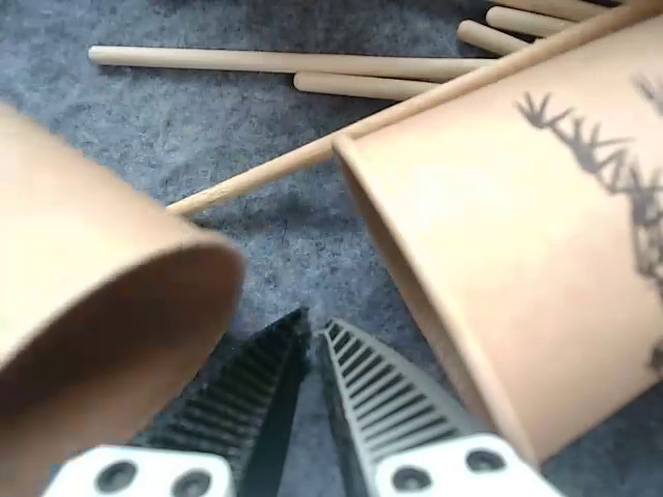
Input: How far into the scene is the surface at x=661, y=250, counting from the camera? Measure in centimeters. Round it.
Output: 6 cm
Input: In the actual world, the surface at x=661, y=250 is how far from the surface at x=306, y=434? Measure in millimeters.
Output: 102 mm
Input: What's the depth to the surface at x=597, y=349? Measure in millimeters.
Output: 65 mm
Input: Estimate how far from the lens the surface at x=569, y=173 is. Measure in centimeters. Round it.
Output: 7 cm
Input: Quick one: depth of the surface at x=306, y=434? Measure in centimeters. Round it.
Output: 13 cm
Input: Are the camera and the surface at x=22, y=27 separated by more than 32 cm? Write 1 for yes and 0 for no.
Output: 0
